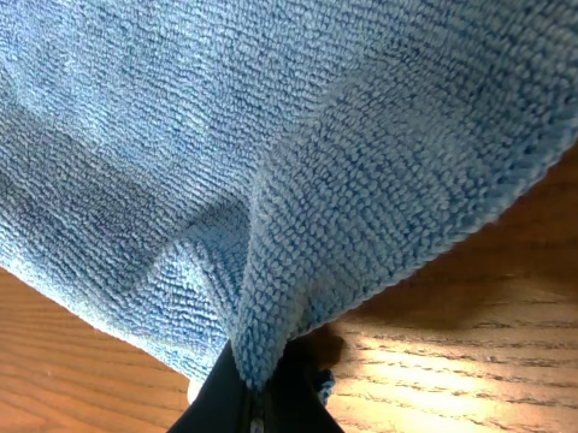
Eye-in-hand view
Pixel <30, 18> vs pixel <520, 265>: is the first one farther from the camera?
Yep.

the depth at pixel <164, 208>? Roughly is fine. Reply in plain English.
11 cm.

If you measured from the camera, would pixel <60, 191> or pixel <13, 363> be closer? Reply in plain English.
Pixel <60, 191>, by the look of it.

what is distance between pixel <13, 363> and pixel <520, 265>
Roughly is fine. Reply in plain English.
About 23 cm.

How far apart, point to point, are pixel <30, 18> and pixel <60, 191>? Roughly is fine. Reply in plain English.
Roughly 6 cm.

